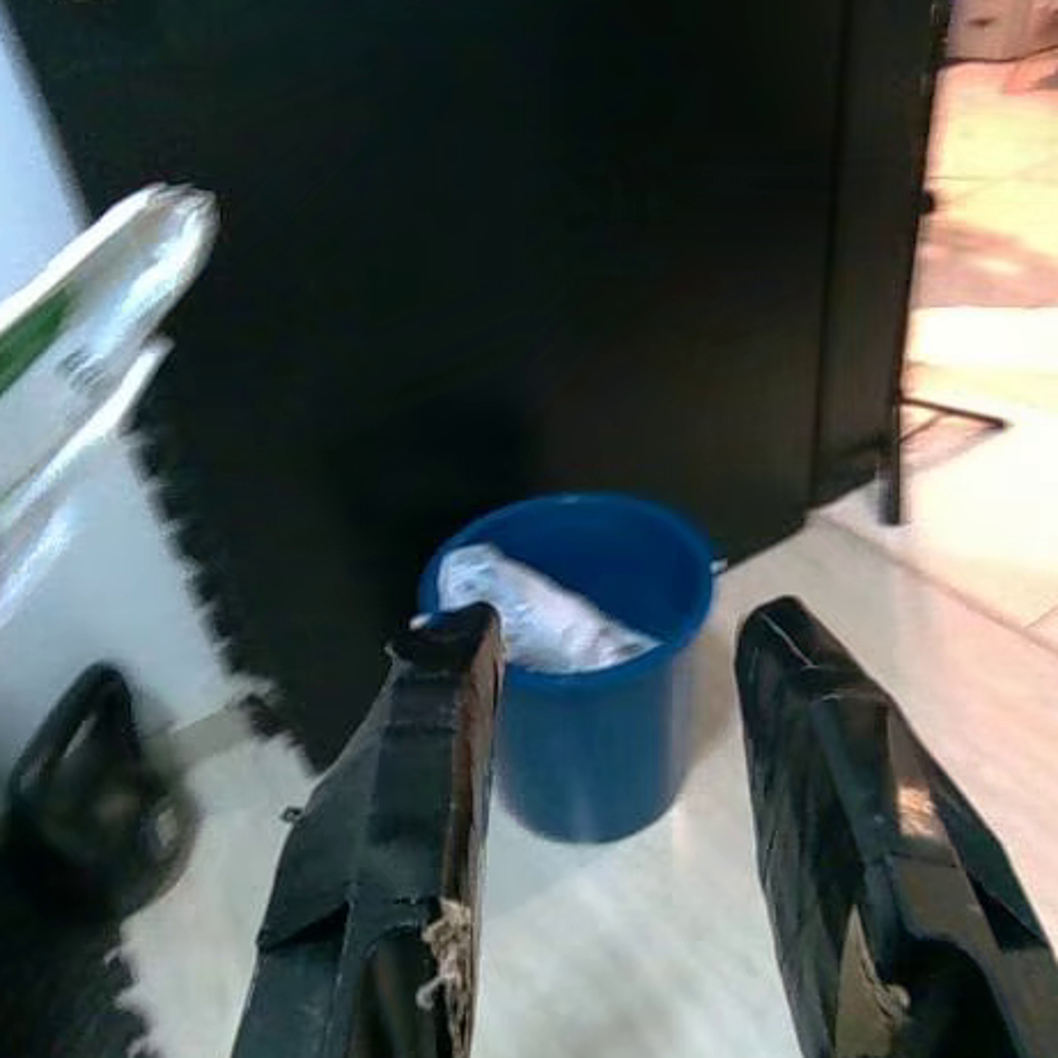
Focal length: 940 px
How long does the black kettlebell measure from end to end? Tell me briefly. Estimated 0.202 m.
Checking: how far is the black kettlebell from my camera right now? Tell me briefly. Roughly 0.877 m from the viewpoint.
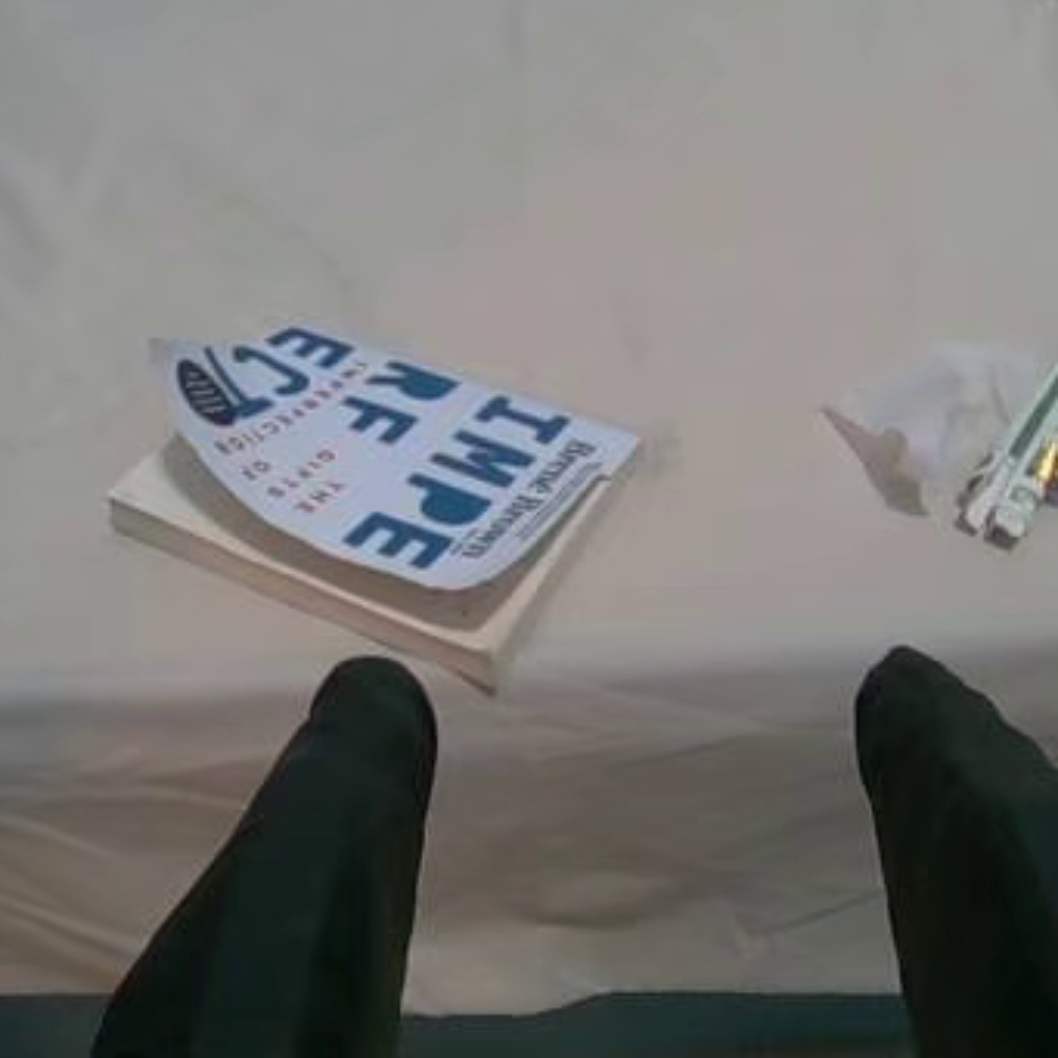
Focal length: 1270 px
Checking: how far is the book from my camera right now? Tell me briefly. Roughly 0.534 m from the viewpoint.
